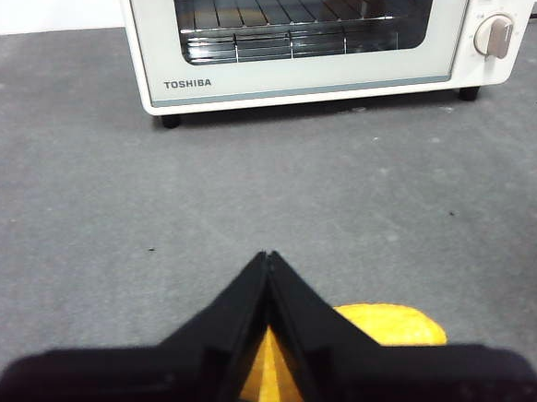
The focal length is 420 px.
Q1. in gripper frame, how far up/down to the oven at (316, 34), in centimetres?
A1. It's 6.3 centimetres up.

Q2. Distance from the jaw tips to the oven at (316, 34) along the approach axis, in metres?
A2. 0.294 metres from the fingertips.

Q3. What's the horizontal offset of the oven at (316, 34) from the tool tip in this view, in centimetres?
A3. Estimate: 4.3 centimetres right.

